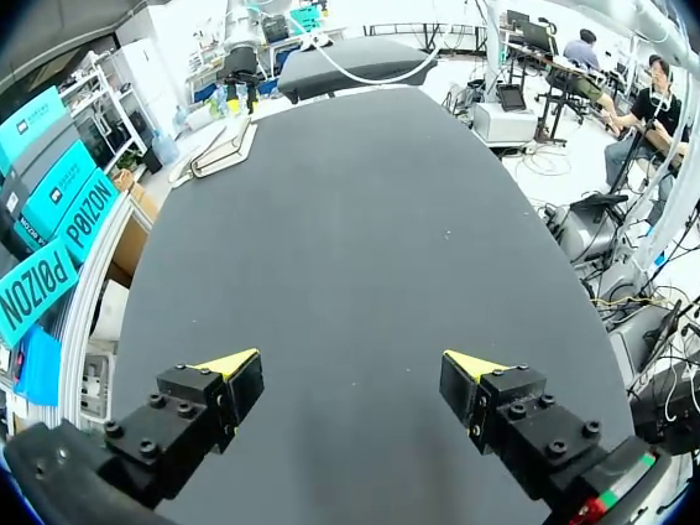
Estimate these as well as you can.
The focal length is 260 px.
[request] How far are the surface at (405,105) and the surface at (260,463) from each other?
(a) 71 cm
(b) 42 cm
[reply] a
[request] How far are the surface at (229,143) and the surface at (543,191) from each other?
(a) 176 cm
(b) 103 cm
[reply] a
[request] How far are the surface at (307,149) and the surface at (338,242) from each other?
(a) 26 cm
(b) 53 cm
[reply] a
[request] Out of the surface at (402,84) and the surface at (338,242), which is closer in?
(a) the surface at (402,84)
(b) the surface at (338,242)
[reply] b
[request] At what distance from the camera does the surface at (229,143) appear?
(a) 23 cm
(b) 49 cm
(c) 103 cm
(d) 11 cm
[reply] b
